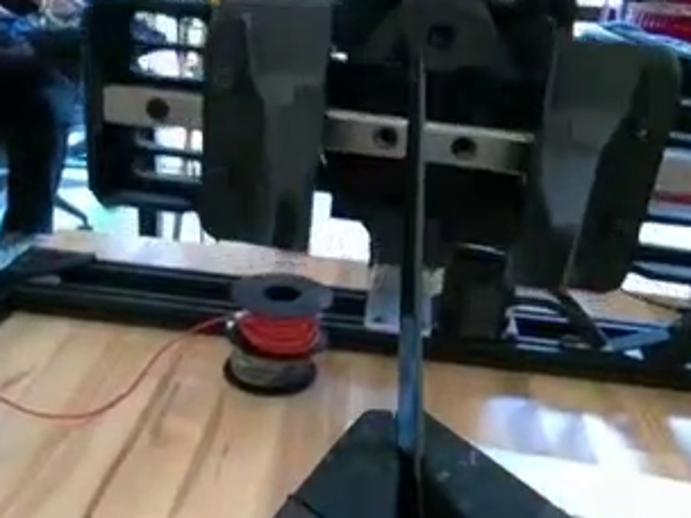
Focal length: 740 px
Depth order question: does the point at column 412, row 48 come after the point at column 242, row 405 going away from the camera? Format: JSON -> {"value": false}
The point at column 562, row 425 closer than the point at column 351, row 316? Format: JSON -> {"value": true}
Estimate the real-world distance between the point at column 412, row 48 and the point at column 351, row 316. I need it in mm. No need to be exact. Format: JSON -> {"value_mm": 410}
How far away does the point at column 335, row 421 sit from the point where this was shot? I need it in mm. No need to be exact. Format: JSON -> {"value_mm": 486}
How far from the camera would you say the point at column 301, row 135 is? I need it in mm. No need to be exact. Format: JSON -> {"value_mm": 181}
